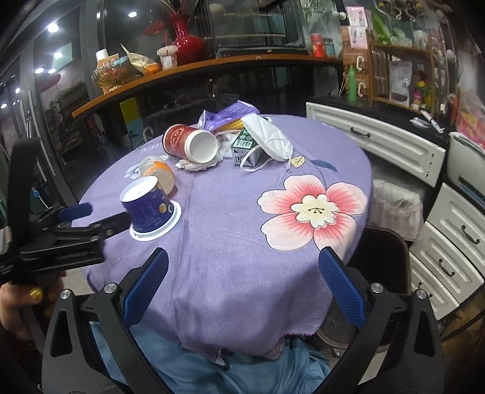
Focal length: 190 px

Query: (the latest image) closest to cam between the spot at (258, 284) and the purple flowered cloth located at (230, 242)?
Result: The spot at (258, 284)
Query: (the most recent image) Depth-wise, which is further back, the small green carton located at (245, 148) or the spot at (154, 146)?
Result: The spot at (154, 146)
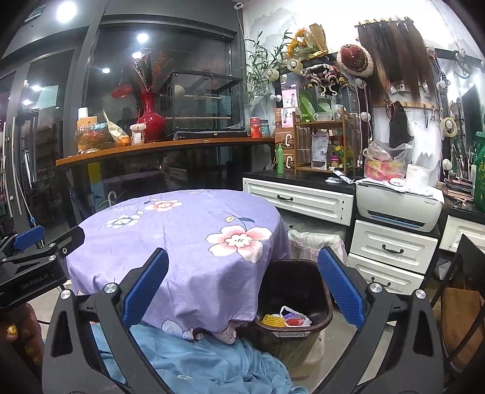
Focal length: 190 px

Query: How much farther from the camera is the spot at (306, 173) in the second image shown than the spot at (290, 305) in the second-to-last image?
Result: 39 inches
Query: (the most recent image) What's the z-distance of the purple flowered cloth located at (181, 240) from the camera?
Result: 17 inches
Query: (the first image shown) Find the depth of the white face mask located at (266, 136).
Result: 13 inches
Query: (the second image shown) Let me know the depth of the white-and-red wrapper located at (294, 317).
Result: 19 inches
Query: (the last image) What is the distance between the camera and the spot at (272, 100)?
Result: 57 inches
